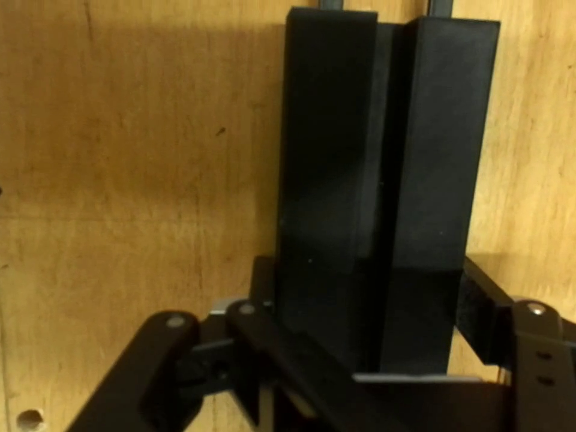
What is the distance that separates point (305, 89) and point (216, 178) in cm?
4.8

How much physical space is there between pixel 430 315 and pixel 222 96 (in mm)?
105

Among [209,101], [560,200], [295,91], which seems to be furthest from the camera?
[560,200]

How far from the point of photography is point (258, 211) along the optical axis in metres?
0.16

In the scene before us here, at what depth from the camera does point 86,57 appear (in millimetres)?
147

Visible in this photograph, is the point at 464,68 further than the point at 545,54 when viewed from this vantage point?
No

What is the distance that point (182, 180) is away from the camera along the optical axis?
0.518 ft

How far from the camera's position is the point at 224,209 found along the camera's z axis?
161mm

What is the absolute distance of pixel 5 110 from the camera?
147 millimetres

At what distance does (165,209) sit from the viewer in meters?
0.16

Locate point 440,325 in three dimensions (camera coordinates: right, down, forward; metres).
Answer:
(0.053, 0.038, 0.153)

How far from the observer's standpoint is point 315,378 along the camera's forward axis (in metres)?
0.09

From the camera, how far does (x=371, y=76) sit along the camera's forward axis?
0.435 ft

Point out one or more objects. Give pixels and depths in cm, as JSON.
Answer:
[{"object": "bar", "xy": [336, 186], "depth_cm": 13.9}]

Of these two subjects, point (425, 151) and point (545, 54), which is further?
point (545, 54)

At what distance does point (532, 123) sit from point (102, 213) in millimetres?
163

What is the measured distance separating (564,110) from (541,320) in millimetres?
93

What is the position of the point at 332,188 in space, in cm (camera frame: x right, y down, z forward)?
(1.4, -0.9, 13.9)
